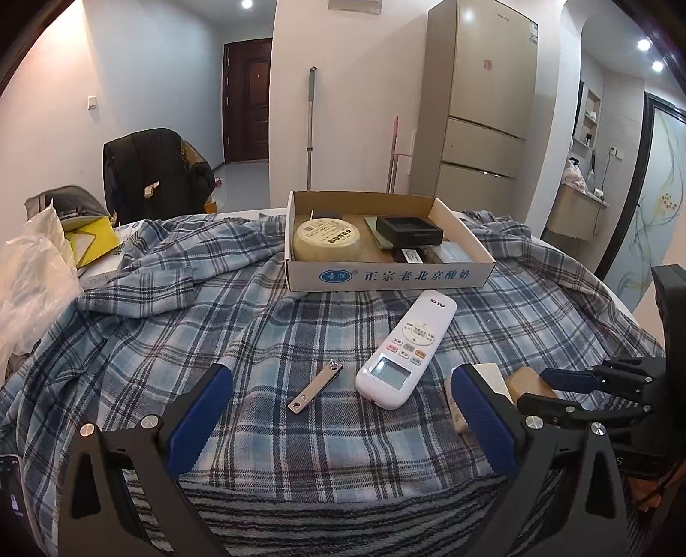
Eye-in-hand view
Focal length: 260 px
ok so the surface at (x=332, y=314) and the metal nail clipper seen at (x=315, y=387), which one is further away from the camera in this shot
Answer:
surface at (x=332, y=314)
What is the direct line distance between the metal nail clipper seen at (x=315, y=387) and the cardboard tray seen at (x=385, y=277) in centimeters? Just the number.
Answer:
13
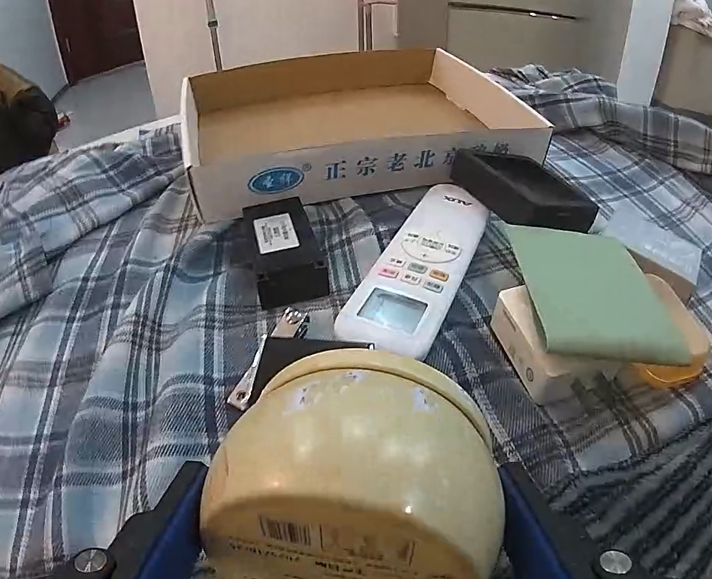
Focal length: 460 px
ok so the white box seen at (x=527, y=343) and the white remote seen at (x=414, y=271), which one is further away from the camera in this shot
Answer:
white remote
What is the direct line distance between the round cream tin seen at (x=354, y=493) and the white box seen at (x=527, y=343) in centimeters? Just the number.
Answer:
12
